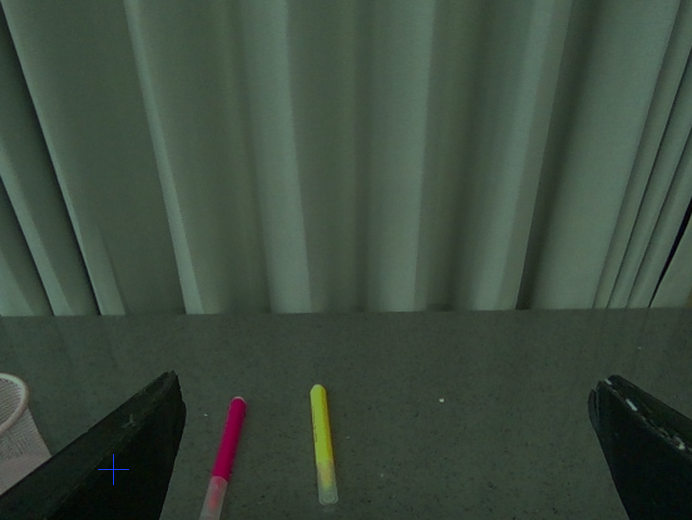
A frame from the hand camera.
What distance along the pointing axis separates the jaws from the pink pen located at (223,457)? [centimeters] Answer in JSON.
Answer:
{"value_cm": 22.4}
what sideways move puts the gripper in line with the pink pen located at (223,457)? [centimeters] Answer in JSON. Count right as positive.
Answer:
{"right_cm": -11.0}
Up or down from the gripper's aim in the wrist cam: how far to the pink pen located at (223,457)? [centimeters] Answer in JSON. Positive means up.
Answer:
{"up_cm": -28.7}
